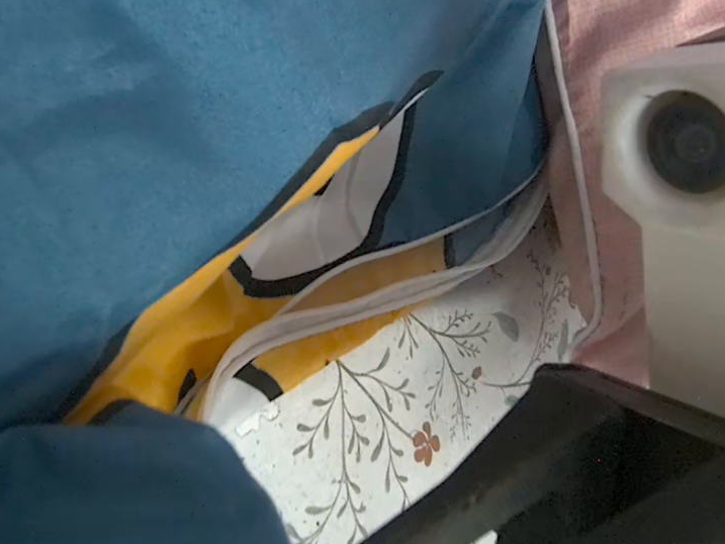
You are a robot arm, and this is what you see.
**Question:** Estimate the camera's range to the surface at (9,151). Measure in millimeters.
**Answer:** 100 mm

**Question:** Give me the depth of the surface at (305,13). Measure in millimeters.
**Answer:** 141 mm

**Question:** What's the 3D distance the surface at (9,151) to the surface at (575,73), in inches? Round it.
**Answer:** 10 in

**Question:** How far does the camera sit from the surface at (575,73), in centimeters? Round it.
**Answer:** 31 cm

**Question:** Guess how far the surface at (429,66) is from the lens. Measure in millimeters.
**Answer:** 201 mm

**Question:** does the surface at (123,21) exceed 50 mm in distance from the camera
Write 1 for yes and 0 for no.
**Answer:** 1

